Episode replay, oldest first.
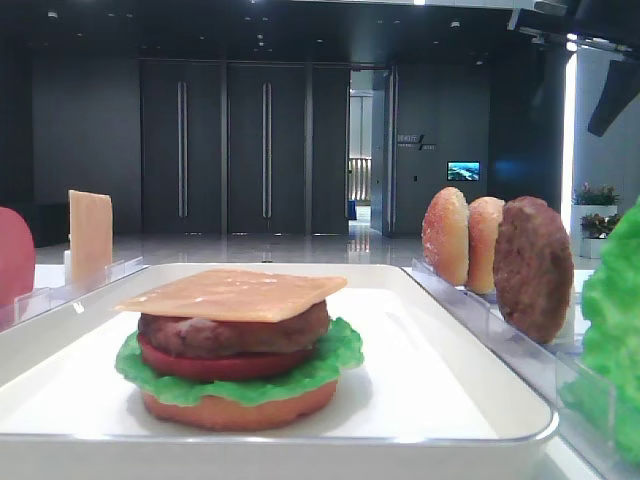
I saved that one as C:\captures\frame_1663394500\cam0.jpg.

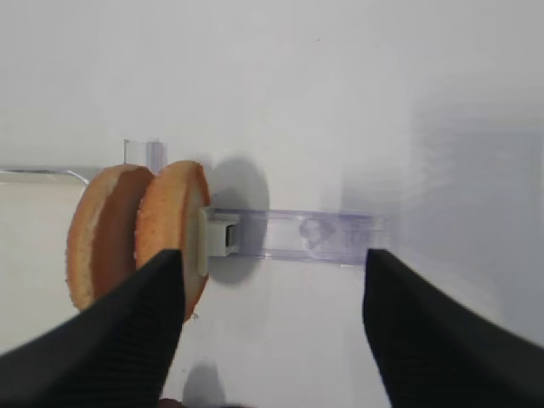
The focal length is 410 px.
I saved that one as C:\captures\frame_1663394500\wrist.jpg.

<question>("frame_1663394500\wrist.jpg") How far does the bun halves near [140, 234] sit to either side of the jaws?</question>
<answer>left 6.6 cm</answer>
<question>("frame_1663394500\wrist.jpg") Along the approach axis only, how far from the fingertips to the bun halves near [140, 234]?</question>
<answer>about 8.2 cm</answer>
